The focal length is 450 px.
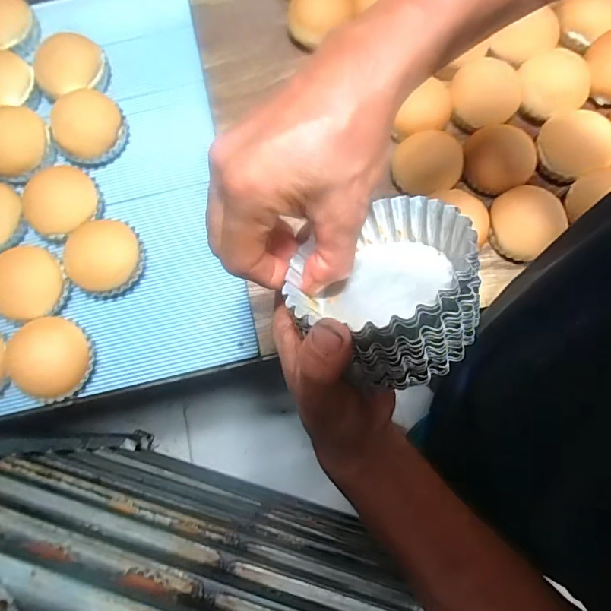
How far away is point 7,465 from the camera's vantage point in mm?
676

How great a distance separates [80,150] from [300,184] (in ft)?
1.61

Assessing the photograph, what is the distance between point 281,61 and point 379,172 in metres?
0.54

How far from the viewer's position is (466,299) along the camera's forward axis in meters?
0.22

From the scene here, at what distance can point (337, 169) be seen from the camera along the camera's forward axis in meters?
0.21

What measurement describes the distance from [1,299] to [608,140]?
78.3 centimetres

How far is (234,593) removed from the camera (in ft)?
1.51

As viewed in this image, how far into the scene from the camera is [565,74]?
59.5cm

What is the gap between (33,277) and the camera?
1.787 ft

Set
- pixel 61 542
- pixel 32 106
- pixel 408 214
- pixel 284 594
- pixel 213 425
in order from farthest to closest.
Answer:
pixel 213 425 > pixel 32 106 > pixel 284 594 > pixel 61 542 > pixel 408 214

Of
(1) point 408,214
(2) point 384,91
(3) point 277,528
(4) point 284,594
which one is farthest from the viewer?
(3) point 277,528

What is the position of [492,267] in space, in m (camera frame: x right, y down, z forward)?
(0.245, -0.050, 0.589)

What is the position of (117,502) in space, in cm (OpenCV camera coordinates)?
(-27.6, 28.9, 65.6)

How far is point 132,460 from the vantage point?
95.2cm

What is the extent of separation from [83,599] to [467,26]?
1.629ft

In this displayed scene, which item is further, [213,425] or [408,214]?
[213,425]

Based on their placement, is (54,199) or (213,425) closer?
(54,199)

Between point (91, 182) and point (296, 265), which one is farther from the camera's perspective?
point (91, 182)

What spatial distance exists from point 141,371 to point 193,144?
0.32 meters

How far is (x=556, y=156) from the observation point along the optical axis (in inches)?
22.95

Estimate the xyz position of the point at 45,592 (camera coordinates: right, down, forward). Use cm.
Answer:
(-22.1, 24.3, 37.9)

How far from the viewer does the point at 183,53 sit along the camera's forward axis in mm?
642

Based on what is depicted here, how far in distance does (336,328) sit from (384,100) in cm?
11.1
